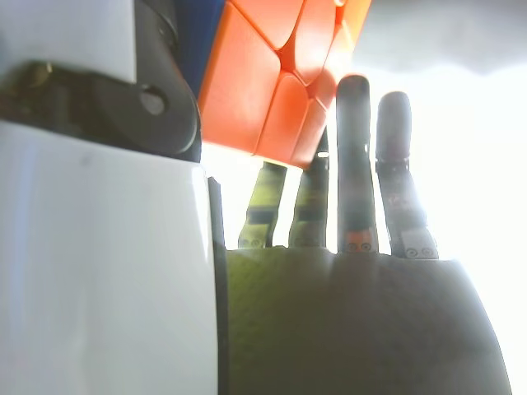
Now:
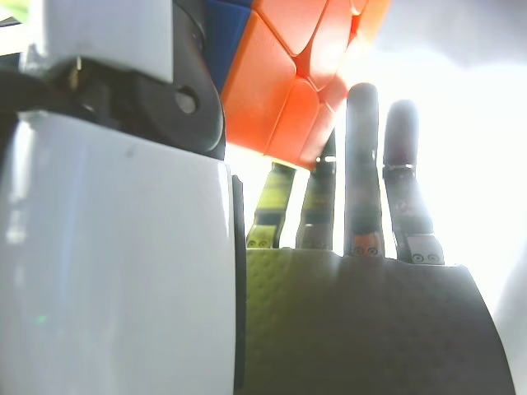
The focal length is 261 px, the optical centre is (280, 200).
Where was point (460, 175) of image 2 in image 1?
[488, 175]
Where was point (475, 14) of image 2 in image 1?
[476, 15]
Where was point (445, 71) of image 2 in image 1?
[455, 74]
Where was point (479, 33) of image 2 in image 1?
[484, 32]
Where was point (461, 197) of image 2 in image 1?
[493, 197]
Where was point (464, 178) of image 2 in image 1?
[493, 178]
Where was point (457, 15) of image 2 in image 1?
[458, 19]
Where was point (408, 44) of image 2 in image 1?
[412, 56]
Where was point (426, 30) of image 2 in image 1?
[429, 38]
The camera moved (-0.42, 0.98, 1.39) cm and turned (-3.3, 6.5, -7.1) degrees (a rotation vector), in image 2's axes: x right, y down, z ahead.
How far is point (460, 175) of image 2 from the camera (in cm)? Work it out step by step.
Same point in image 1: (488, 175)
Lens distortion: too large to triangulate
Estimated depth ≈ 28.7 cm
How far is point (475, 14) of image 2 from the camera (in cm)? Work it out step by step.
Same point in image 1: (476, 15)
Lens distortion: too large to triangulate
Estimated depth ≈ 26.0 cm
